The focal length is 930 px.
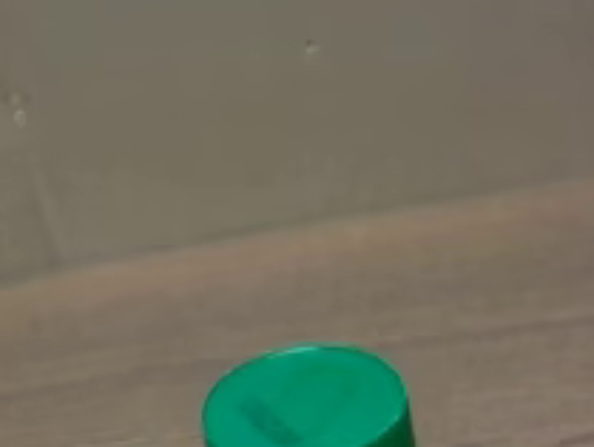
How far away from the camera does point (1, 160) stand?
602mm

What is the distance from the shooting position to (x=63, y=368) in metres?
0.50

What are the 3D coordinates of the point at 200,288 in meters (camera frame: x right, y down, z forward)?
(-0.060, 0.040, 0.564)

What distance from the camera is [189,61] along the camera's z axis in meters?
0.58

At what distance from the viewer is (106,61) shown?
0.58 m

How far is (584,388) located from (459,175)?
22.1 cm

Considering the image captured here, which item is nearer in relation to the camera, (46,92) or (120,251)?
(46,92)

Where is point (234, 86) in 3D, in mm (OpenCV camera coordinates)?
(-41, -85, 589)

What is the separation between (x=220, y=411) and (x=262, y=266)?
0.939 feet

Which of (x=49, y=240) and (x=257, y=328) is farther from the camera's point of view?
(x=49, y=240)

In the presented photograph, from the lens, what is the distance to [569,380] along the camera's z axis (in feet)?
1.40

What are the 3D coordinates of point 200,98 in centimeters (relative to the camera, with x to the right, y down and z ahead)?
(-6.2, -7.9, 59.0)

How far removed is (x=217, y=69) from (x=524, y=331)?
24.4cm

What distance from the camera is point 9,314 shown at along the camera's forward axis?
0.57 m

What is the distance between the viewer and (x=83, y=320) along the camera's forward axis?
552 mm

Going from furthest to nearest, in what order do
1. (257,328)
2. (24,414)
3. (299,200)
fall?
(299,200) → (257,328) → (24,414)

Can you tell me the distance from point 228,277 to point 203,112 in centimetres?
10.7

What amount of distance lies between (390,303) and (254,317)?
0.07 m

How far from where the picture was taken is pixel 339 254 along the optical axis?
0.57 m

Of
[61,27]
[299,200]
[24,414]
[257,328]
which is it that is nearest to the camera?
[24,414]

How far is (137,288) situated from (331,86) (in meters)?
0.17

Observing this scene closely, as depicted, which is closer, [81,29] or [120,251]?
[81,29]

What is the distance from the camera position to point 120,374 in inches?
19.12
